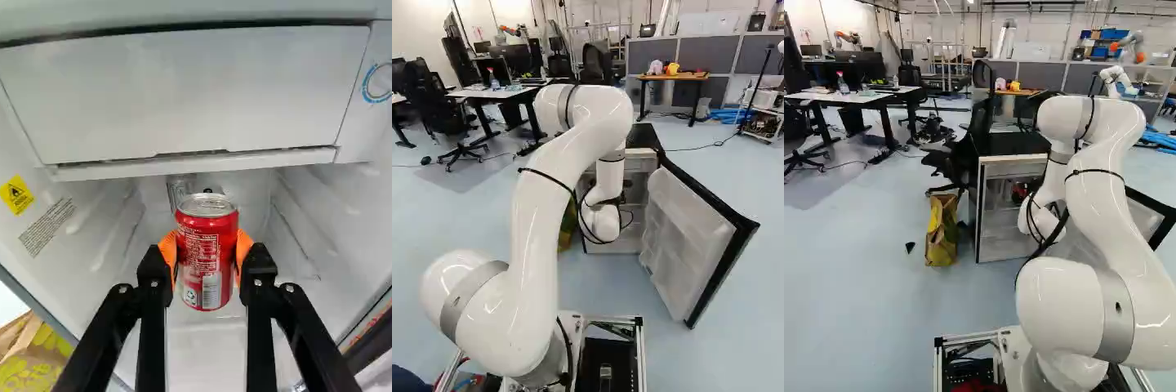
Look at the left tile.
How wide does the hand have to open to take the yellow warning label near (16, 194)? Answer: Roughly 0.026 metres.
depth check: the silver can near (178, 189) vs the red aluminum drink can near (207, 256), which is farther Answer: The silver can.
